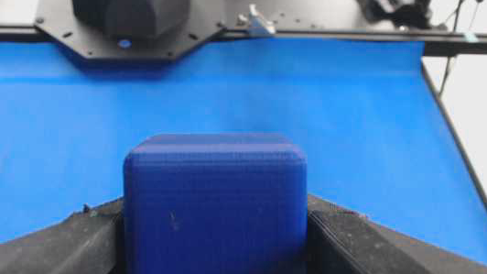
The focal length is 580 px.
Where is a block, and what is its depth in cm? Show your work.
Pixel: (216, 202)
Opposite edges: (124, 226), (306, 226)
Size in pixels = 306 - 124 = 182 px
Actual size ≈ 4.2 cm
Depth = focal length · actual size / size in pixels = 580 · 4.2 / 182 = 13.4 cm
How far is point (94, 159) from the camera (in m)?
0.511
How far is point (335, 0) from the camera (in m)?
0.705
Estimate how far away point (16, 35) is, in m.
0.600
